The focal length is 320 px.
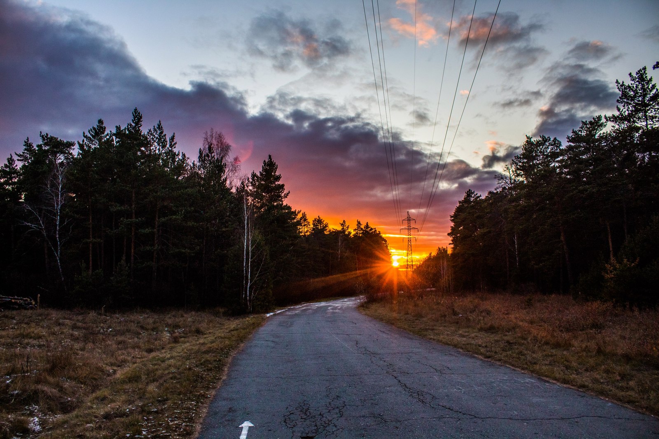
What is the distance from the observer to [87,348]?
10.8 meters

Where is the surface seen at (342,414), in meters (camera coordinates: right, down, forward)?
(0.21, 3.24, 5.30)

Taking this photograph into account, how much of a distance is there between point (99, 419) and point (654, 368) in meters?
11.6

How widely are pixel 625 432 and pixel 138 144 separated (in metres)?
36.6

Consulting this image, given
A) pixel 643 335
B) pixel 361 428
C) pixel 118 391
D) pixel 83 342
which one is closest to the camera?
pixel 361 428

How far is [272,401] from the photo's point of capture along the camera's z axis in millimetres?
5949

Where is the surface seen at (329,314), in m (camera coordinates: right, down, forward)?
(0.02, 7.07, 23.66)

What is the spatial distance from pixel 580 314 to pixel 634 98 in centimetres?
2033

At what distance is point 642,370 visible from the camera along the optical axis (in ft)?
24.3

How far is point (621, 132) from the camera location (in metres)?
24.2

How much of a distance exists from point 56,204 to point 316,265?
149 ft

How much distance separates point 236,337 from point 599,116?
35.2m

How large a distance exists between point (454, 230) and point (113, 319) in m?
50.1

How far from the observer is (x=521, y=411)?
17.3ft

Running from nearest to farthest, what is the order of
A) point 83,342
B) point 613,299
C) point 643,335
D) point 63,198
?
point 643,335 < point 83,342 < point 613,299 < point 63,198

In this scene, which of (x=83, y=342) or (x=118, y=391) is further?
(x=83, y=342)

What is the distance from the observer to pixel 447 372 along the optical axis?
7.83 metres

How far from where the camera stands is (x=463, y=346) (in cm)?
1100

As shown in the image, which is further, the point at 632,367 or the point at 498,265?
the point at 498,265

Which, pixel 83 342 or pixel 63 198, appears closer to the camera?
pixel 83 342

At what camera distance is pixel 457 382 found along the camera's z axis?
22.9 feet

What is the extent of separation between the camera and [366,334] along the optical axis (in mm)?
14156

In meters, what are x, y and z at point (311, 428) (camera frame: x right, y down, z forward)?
(-0.28, 3.13, 4.79)
